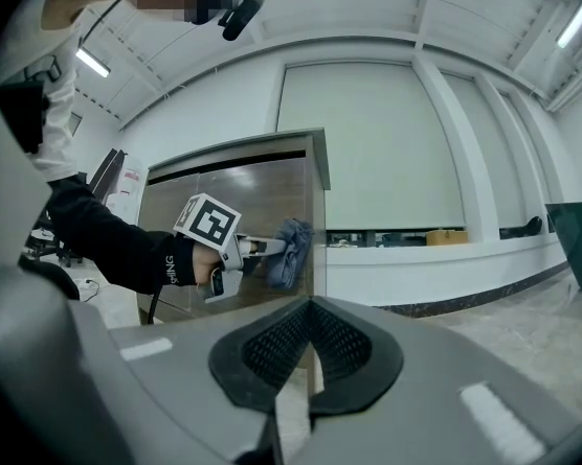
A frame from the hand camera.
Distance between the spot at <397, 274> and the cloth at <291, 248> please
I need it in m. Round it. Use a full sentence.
The distance separating the spot at <397, 274> and the cloth at <291, 248> is roughly 0.75 meters.

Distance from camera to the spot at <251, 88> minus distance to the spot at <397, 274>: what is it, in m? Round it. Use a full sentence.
How much farther the spot at <251, 88> is than the spot at <397, 274> from the camera: 0.44 meters.

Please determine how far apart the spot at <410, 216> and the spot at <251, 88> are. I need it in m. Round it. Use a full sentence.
The estimated distance from the spot at <251, 88> to the spot at <410, 216> is 1.84 meters.

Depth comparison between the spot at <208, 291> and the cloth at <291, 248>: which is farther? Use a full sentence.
Between the spot at <208, 291> and the cloth at <291, 248>, the object deeper in the scene is the cloth at <291, 248>.

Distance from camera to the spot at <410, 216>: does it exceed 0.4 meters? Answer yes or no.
Yes.

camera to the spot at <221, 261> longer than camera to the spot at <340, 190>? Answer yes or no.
No.

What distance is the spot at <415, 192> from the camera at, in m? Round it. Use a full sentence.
The picture puts the spot at <415, 192> at a depth of 0.89 meters.

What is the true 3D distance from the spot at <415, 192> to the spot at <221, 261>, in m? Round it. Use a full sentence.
The segment joining the spot at <415, 192> and the spot at <221, 261> has a length of 1.23 meters.

